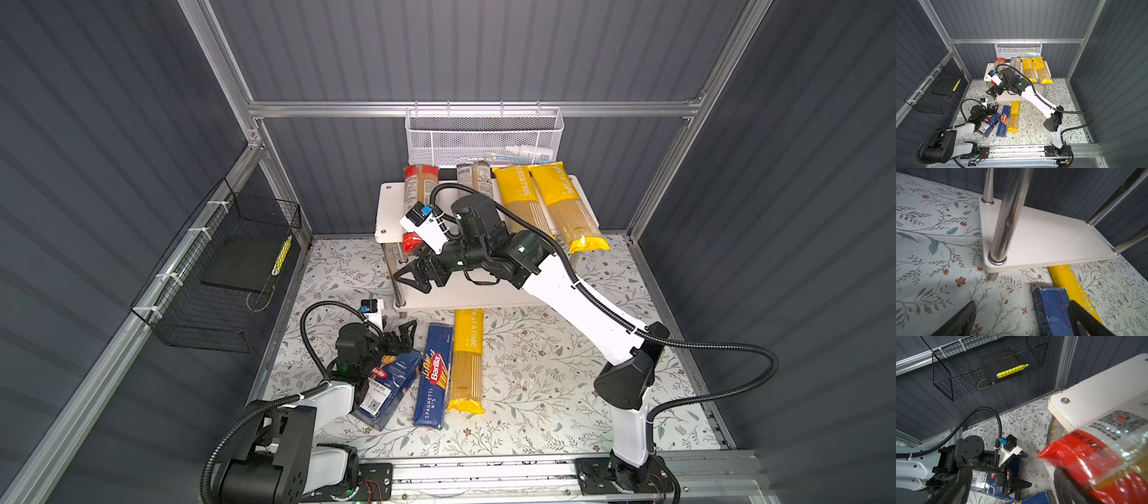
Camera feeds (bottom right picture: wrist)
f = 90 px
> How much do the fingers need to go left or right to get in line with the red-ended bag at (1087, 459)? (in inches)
right by 2.1
